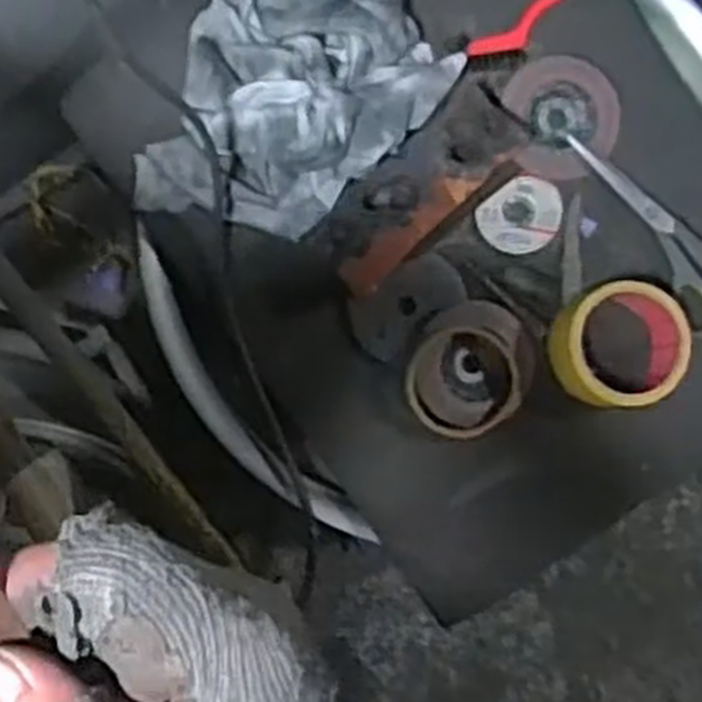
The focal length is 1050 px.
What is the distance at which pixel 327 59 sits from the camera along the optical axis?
0.722 metres

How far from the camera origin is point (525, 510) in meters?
0.761

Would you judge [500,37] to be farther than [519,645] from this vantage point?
No

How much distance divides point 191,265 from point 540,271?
0.845 ft

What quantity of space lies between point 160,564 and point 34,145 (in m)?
0.897

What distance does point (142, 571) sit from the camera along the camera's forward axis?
9.34 inches

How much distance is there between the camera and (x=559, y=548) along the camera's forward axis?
757 mm

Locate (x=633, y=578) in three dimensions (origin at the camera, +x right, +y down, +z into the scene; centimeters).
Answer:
(29.9, 24.1, 114.2)

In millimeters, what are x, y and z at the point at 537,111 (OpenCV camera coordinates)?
(138, -178, 786)

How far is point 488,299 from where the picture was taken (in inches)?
30.88

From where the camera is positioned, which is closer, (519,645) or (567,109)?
(567,109)

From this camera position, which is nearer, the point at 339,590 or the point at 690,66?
the point at 690,66

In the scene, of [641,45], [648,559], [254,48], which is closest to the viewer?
[254,48]

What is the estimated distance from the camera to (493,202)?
0.787 metres

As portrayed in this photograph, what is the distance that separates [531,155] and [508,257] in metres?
0.078

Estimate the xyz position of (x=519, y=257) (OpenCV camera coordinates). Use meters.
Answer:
(0.125, -0.070, 0.789)

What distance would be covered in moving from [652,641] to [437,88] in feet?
2.232

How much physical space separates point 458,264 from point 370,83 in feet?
0.494

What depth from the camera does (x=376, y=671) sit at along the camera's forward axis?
1144 mm

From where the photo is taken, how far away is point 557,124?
783 millimetres

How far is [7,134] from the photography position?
38.26 inches

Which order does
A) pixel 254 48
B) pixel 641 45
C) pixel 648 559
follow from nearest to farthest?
pixel 254 48, pixel 641 45, pixel 648 559

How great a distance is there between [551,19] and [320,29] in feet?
0.603
